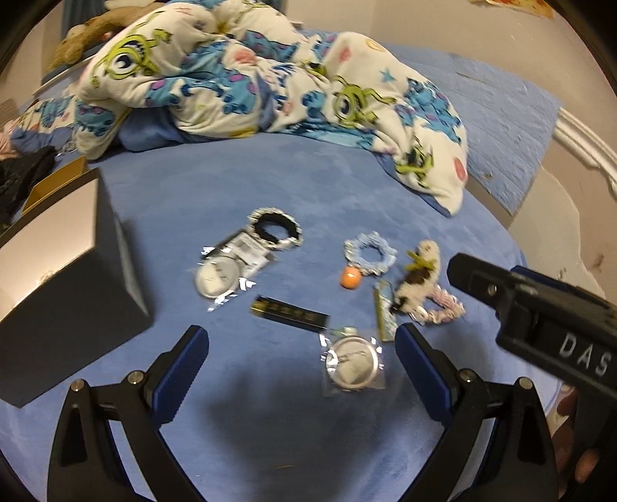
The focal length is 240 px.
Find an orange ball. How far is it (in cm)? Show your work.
Position in the image: (350, 278)
Edge pixels: (346, 289), (356, 265)
Size in pixels = √((356 − 346)² + (289 − 265)²) = 26 px
True size ≈ 2.8 cm
Distance = focal length × true size ÷ size in pixels = 240 × 2.8 ÷ 26 = 25.8 cm
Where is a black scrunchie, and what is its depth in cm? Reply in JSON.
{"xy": [275, 231], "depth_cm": 31.9}
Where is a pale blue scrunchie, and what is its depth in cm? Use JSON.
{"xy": [371, 253], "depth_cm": 30.1}
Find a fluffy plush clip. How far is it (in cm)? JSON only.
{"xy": [418, 276], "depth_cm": 23.1}
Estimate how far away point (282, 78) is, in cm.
53.0
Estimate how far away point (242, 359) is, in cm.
20.5
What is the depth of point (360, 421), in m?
0.171
